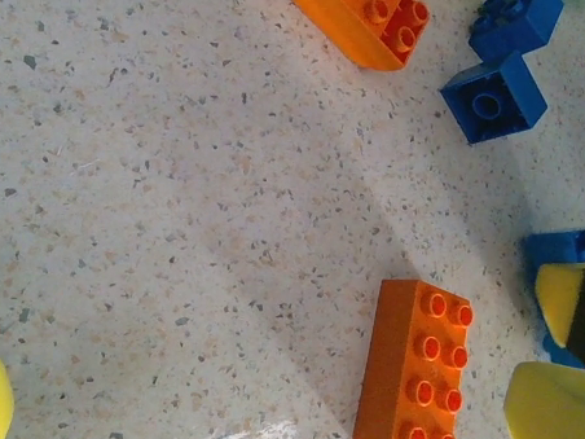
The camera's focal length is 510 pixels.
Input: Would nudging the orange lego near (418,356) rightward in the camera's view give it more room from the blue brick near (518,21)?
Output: No.
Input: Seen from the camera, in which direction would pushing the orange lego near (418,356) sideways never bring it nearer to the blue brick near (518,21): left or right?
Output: Left.
